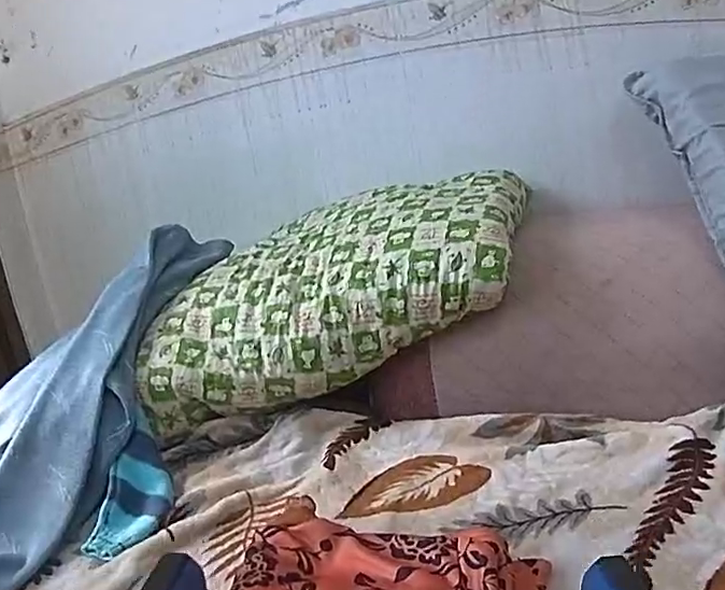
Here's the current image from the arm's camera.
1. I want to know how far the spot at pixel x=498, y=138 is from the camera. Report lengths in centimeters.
Approximately 105.7 cm.
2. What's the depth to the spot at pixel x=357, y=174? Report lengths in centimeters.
I'd estimate 113.9 cm.
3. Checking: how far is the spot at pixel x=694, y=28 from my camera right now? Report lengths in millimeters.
914 mm.
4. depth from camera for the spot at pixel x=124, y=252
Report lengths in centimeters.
Depth: 132.3 cm.
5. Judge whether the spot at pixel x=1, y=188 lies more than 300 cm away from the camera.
nope
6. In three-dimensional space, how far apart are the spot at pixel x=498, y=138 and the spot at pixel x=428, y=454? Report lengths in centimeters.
~55.5 cm
